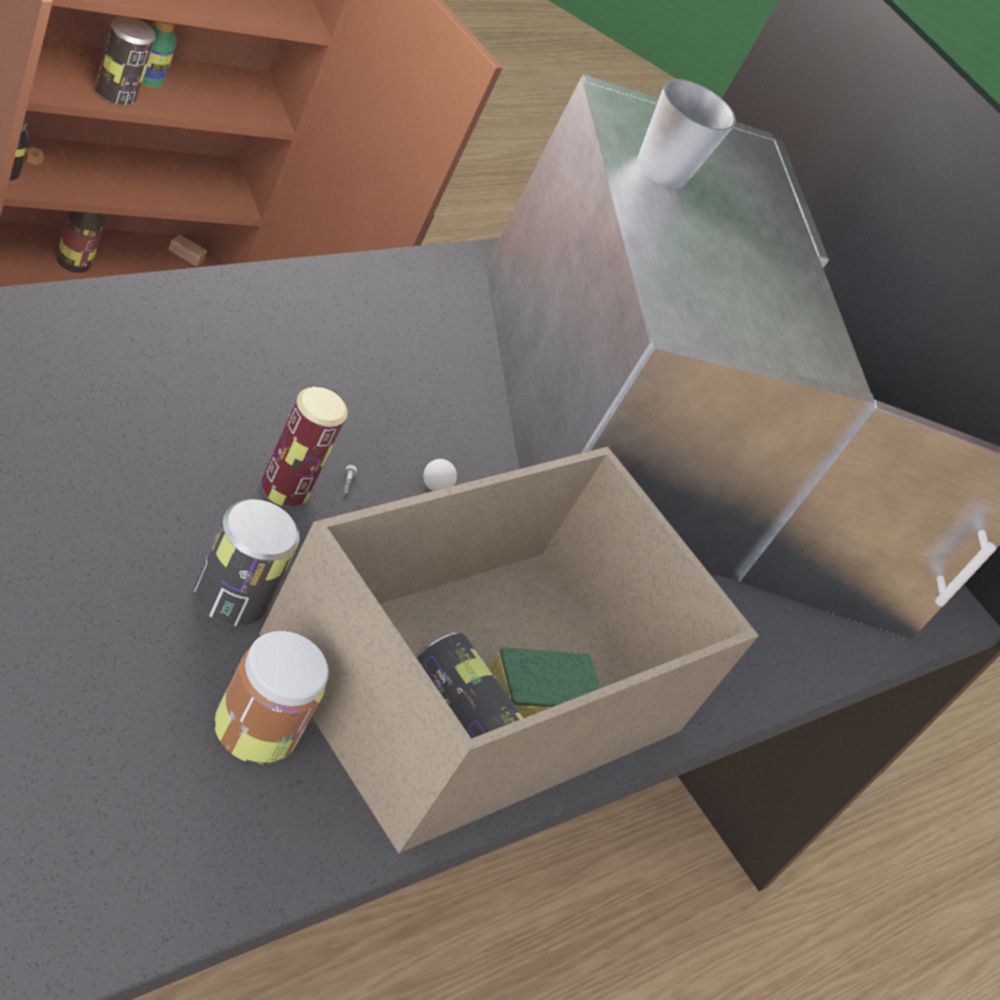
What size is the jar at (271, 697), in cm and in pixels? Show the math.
Physical size ≈ 12.3 cm
Edge pixels: (242, 758), (302, 637)
Size in pixels = √((302 - 242)² + (758 - 637)²) = 135 px
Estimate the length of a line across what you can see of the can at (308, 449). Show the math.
Physical size ≈ 5.2 cm
Edge pixels: (280, 436), (326, 458)
Size in pixels = √((326 - 280)² + (458 - 436)²) = 51 px
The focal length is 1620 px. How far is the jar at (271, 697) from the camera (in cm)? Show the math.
Depth = focal length × physical size / size in pixels = 1620 × 12.3 / 135 = 147.6 cm
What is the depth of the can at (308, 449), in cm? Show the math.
Depth = focal length × physical size / size in pixels = 1620 × 5.2 / 51 = 165.2 cm
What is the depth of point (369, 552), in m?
1.555
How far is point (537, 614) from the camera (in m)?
1.740
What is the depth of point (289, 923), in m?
1.379
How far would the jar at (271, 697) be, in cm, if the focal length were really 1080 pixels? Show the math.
Depth = focal length × physical size / size in pixels = 1080 × 12.3 / 135 = 98.4 cm
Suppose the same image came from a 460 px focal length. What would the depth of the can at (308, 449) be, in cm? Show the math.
Depth = focal length × physical size / size in pixels = 460 × 5.2 / 51 = 46.9 cm
